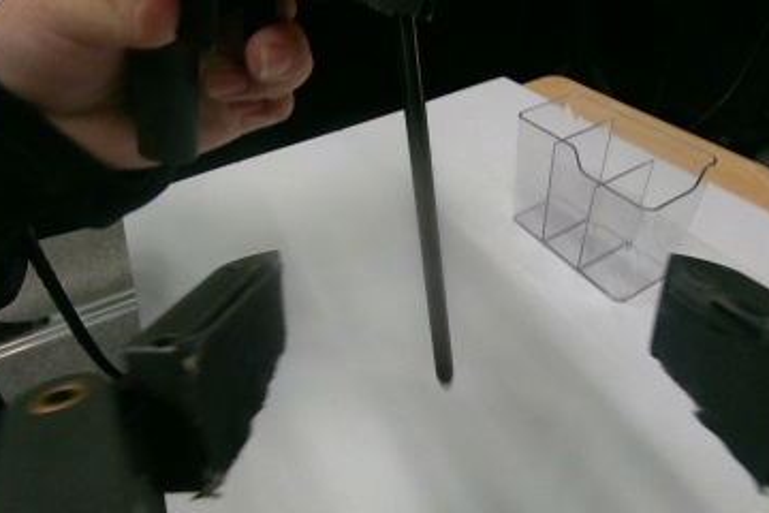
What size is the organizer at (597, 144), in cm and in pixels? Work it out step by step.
Physical size ~ 13.1 cm
Opposite edges: (518, 160), (683, 236)
Apparent size = sqrt((683 - 518)**2 + (236 - 160)**2) = 182 px
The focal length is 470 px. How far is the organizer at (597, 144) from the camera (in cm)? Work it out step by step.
Distance from the camera = focal length * physical size / apparent size = 470 * 13.1 / 182 = 33.8 cm
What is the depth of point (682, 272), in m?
0.080
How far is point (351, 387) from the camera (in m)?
0.306
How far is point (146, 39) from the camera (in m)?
0.151
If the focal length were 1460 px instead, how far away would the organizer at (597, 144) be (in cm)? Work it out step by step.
Distance from the camera = focal length * physical size / apparent size = 1460 * 13.1 / 182 = 105.1 cm
